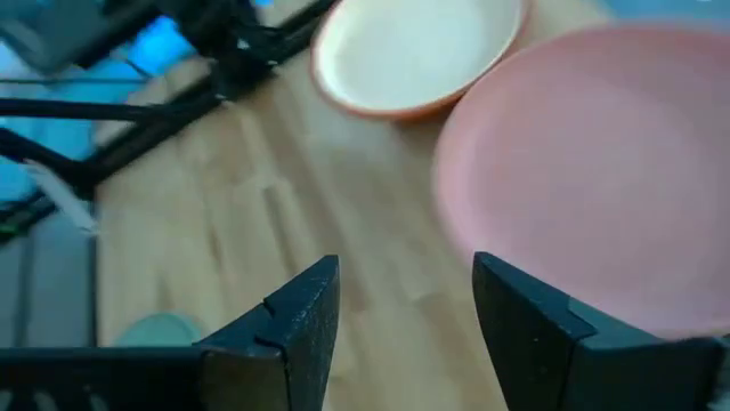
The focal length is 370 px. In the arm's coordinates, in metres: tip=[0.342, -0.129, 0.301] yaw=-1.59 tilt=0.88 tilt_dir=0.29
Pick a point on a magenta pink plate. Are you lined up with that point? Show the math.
Magenta pink plate: at (584, 150)
Spot straight below the gripper: (488, 354)
Offset right in the picture ≈ 0.093 m
Offset up in the picture ≈ 0.119 m
Picture right, in the arm's axes = (cos(yaw), sin(yaw)) = (cos(-1.59), sin(-1.59)) = (-0.019, -1.000)
Picture up, in the arm's axes = (-sin(yaw), cos(yaw)) = (1.000, -0.019)
Move = offset right * picture right + offset up * picture up = 0.093 * (-0.019, -1.000) + 0.119 * (1.000, -0.019) = (0.117, -0.095) m
Target = tip + move = (0.342, -0.129) + (0.117, -0.095) = (0.459, -0.224) m
Length of the move = sqrt(0.117^2 + (-0.095)^2) = 0.151 m
Lined up (within 0.02 m)? 0.151 >= 0.02, so no
